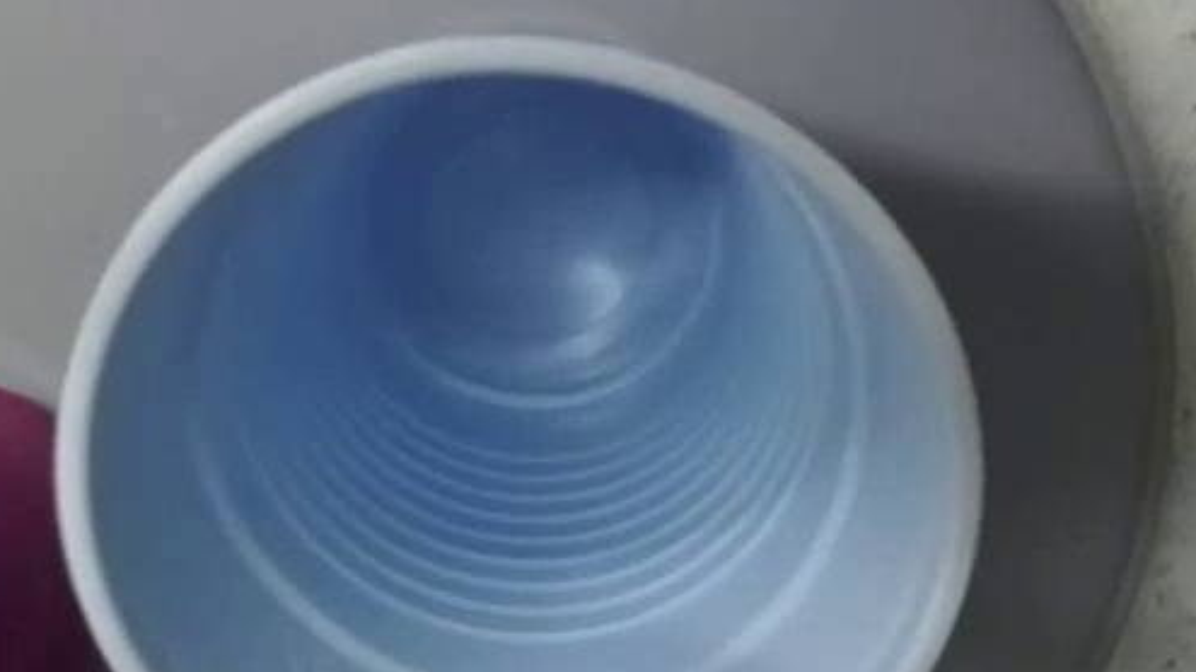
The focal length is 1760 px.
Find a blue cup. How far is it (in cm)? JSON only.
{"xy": [527, 450], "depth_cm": 28.0}
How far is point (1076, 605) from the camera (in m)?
0.31
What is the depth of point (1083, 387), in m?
0.29
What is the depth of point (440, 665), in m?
0.22
